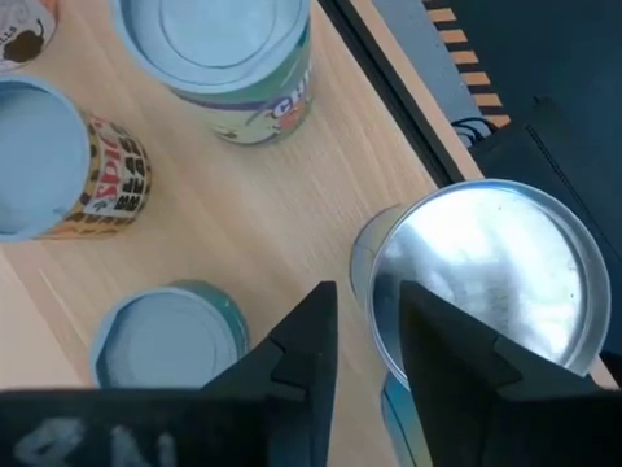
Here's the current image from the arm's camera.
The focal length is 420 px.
Which horizontal direction in the image must a gripper holding the shiny silver can at x=487, y=241 go to deliver it to the teal can at x=223, y=49, left or right? Answer: left
If pixels are streamed from the bottom row upward, does the teal can at x=223, y=49 arrive before the shiny silver can at x=487, y=241? Answer: no
Turn the image a quarter turn counterclockwise. Which of the teal can at x=223, y=49 or the shiny silver can at x=487, y=241 would then be further right? Answer: the shiny silver can
